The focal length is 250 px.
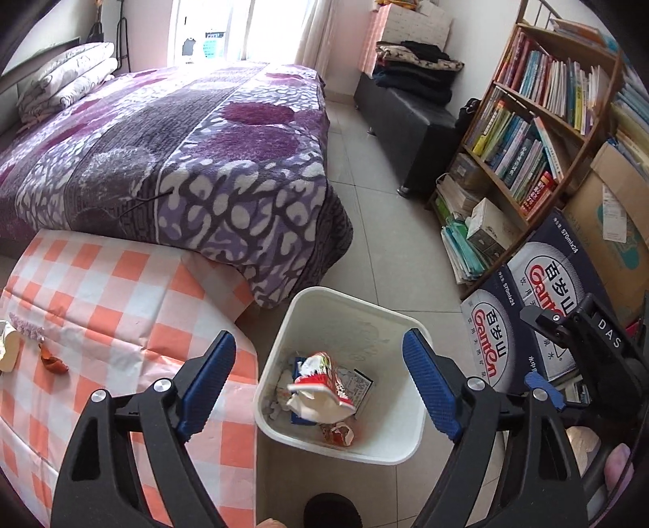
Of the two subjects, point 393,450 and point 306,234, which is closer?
point 393,450

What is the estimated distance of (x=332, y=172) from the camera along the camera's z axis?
41.98 inches

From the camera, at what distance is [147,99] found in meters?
0.55

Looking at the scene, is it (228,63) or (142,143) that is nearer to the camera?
(142,143)

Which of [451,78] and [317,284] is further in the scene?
[451,78]

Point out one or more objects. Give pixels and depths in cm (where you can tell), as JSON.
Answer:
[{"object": "checked table", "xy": [121, 325], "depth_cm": 25.2}, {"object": "purple bed", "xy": [182, 141], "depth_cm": 38.7}, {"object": "crumpled paper cup", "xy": [8, 349]}, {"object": "orange peel", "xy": [53, 362]}, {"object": "crushed red noodle cup", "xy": [321, 390]}, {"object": "black bench", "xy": [410, 109], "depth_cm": 87.6}]

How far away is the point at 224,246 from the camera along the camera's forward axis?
0.38 metres

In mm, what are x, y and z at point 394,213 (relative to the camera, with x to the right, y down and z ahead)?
(306, -225, 972)

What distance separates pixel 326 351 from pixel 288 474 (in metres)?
0.29

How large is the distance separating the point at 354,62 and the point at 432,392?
7.751 feet

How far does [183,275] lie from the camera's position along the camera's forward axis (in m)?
0.34

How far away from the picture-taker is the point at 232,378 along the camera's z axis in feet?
0.92

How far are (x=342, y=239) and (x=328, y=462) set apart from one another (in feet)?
1.53

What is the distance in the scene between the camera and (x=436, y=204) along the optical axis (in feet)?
3.19

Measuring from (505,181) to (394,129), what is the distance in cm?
63.1

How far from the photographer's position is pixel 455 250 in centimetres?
74.5

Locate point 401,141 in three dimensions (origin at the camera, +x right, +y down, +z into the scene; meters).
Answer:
(0.372, -0.581, 0.989)

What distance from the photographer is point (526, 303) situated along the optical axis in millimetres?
484
